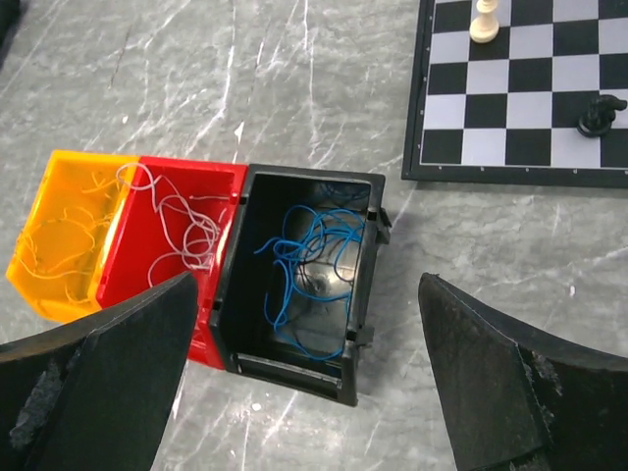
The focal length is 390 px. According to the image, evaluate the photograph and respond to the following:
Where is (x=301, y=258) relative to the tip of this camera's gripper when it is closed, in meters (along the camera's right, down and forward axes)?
(-0.013, 0.005, 0.218)

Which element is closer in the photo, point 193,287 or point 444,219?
point 193,287

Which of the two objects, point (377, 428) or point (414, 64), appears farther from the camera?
point (414, 64)

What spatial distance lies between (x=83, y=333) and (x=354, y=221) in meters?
0.296

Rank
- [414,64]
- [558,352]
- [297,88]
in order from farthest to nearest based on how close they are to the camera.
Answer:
[297,88], [414,64], [558,352]

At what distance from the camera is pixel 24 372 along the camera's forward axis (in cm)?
6.4

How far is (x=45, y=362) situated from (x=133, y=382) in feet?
0.114

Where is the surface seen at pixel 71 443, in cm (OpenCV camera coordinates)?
(-5.0, 4.2, 7.6)

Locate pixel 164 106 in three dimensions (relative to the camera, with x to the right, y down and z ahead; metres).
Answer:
(-0.201, -0.163, 0.491)

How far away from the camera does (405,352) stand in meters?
0.333

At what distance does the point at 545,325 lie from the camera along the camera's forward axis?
1.011 ft

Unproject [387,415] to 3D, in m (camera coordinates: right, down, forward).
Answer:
(0.056, 0.154, 0.325)

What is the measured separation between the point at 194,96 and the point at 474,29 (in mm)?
326

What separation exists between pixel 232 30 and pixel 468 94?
0.314 meters

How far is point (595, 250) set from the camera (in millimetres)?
311

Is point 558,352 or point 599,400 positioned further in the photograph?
point 558,352

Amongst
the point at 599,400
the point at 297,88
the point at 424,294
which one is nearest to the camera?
the point at 599,400

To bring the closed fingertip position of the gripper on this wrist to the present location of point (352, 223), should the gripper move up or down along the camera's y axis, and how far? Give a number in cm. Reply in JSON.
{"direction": "up", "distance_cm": 2.8}

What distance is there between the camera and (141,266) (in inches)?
14.98

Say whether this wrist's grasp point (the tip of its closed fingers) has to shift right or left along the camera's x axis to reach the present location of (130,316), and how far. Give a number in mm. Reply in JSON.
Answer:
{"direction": "left", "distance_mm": 44}

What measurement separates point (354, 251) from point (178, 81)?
33.0 centimetres

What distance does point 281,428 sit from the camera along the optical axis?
34.7cm

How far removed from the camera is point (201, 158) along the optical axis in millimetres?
452

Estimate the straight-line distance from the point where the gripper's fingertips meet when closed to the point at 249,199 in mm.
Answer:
191

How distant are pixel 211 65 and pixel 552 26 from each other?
1.239 feet

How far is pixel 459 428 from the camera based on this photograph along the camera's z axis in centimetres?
10.6

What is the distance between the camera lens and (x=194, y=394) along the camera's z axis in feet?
1.243
